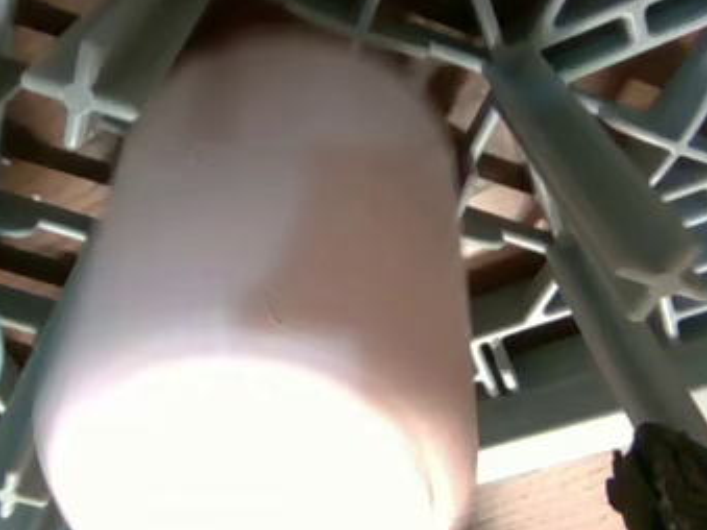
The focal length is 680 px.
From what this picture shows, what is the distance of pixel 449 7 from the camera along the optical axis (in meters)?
0.16

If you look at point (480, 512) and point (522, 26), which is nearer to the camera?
point (522, 26)

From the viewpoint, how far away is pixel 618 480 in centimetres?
9.7

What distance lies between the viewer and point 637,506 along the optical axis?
9.2 cm

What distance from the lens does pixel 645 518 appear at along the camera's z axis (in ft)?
0.29

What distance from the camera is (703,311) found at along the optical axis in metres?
0.20

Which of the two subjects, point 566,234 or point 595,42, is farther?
point 566,234

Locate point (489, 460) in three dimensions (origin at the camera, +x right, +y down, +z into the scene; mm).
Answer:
(39, 57, 205)

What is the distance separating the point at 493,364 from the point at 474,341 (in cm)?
1.2

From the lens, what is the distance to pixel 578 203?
0.339ft

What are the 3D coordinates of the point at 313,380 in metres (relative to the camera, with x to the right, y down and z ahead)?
(-0.005, 0.013, 0.079)

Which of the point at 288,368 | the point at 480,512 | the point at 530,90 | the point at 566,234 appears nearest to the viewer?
the point at 288,368

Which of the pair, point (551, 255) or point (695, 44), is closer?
point (695, 44)

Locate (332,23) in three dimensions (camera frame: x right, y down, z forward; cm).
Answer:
(-0.4, -4.9, 13.7)

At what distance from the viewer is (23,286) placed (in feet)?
0.64

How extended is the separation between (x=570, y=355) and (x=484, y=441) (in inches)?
1.41

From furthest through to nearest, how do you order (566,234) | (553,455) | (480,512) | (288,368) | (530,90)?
(480,512)
(553,455)
(566,234)
(530,90)
(288,368)

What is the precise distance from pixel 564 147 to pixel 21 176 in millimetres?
138

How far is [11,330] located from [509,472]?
0.16 m

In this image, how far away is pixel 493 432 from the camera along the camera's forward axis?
205 mm

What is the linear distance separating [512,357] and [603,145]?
0.12 meters

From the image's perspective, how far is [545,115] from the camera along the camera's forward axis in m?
0.12

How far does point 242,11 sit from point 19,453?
3.88 inches
